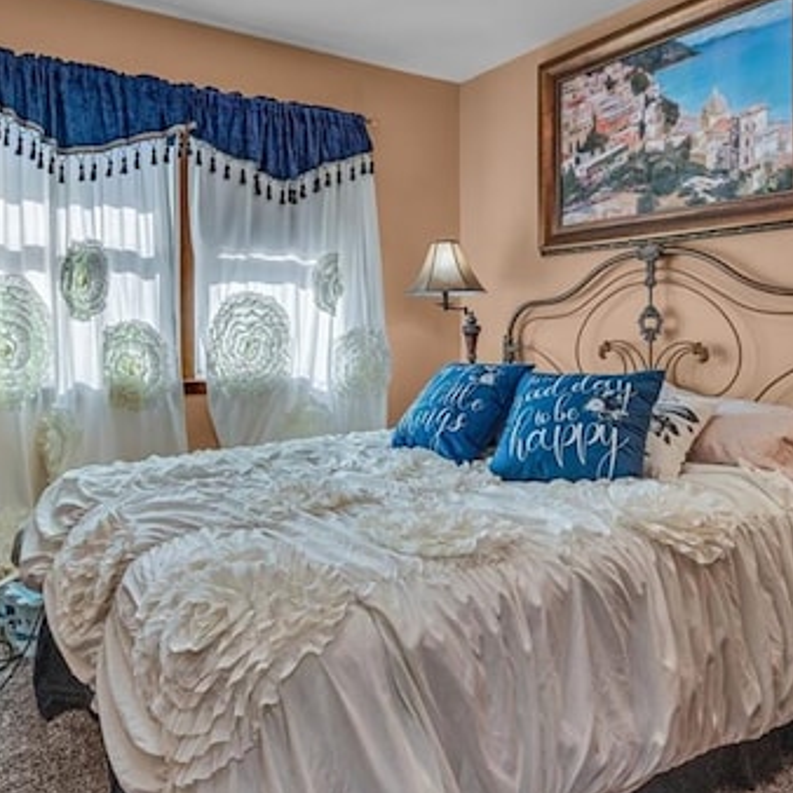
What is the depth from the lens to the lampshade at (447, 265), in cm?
336.5
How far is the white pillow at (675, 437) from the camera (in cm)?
221.1
